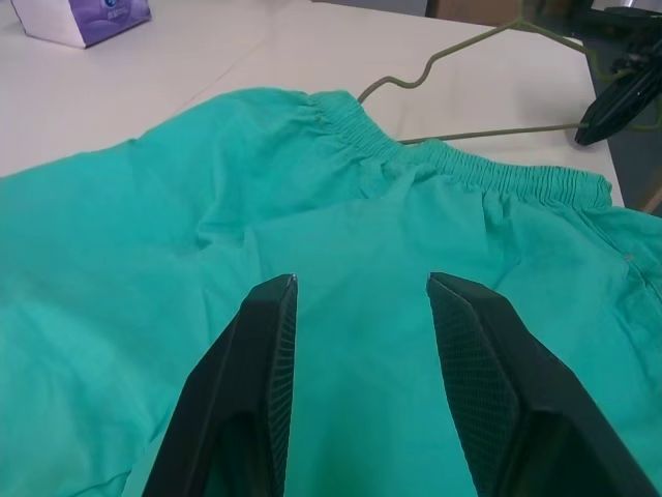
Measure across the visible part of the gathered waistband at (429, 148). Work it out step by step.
Real size ≈ 20.4 cm
Edges: (320, 112), (606, 206)
Size in the image = √((606 - 320)² + (206 - 112)²) = 301 px
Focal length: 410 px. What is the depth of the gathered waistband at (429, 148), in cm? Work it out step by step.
Distance from the camera = focal length · real size / size in the image = 410 · 20.4 / 301 = 27.8 cm
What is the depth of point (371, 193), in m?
0.27
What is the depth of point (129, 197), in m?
0.26
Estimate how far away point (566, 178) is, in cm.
25.8
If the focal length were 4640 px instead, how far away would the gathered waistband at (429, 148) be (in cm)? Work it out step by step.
Distance from the camera = focal length · real size / size in the image = 4640 · 20.4 / 301 = 314.5 cm
